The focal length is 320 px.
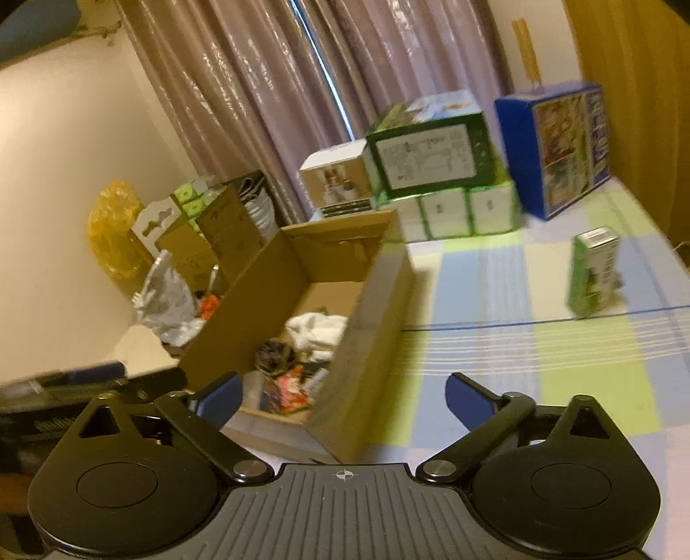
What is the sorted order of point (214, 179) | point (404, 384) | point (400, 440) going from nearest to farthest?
point (400, 440) → point (404, 384) → point (214, 179)

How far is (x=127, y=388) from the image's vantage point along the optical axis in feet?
0.488

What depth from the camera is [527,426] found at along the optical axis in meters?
0.076

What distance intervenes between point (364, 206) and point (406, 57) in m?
1.045

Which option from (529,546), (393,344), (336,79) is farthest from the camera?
(336,79)

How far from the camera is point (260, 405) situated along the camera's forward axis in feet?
1.262

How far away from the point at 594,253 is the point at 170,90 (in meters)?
2.156

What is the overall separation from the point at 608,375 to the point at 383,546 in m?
0.386

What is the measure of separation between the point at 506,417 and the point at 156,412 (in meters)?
0.096

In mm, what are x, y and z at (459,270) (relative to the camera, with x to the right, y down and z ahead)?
(189, -46, 506)

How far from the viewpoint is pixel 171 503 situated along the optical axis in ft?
0.139

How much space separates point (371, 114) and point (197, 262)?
1035 mm

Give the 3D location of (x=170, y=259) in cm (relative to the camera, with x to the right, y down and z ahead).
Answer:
(-66.8, -15.2, 111.4)

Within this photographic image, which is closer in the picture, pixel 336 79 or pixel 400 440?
pixel 400 440

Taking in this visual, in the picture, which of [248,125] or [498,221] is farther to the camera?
[248,125]

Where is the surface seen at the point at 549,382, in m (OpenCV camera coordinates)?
(0.236, 0.096, 0.308)

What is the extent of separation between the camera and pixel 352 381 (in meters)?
0.310

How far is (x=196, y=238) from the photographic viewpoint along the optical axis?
117.1cm

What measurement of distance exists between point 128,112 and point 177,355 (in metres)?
1.491

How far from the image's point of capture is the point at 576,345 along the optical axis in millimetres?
323

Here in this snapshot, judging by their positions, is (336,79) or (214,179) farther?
(214,179)

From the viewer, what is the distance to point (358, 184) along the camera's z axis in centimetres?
59.3

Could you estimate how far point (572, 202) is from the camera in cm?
50.9
